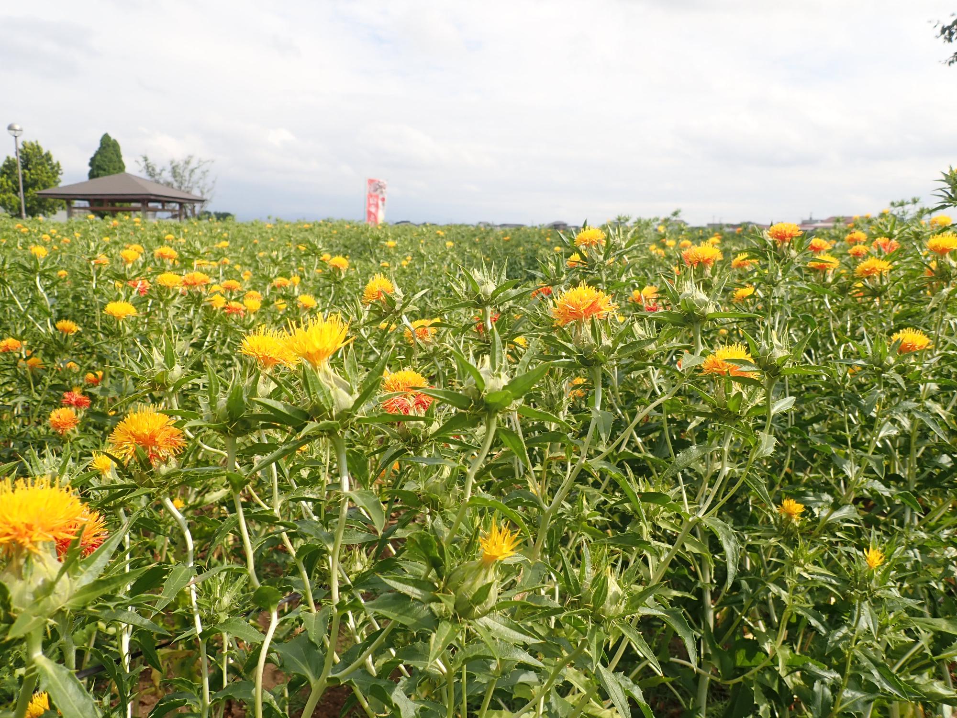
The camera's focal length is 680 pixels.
### What's the z-distance of the green stem at (574, 471) from the camera (cm)?
55.9

### Camera distance of the spot at pixel (686, 322) (cm)?
63.9

### The spot at pixel (686, 322) is how far from the green stem at (574, 471) (cm)?
18.8

### How much distance separates the camera from the spot at pixel (878, 589) (cm)?
63.5

### Work out how far the spot at pixel (878, 589) is from the spot at pixel (1, 592). Report lengths in cm.
73.2

### Along the viewing direction, how far away is the spot at pixel (1, 592) (cm)?
49.9

### How much distance separates the camera from the spot at pixel (24, 605) (cm)?
50.2

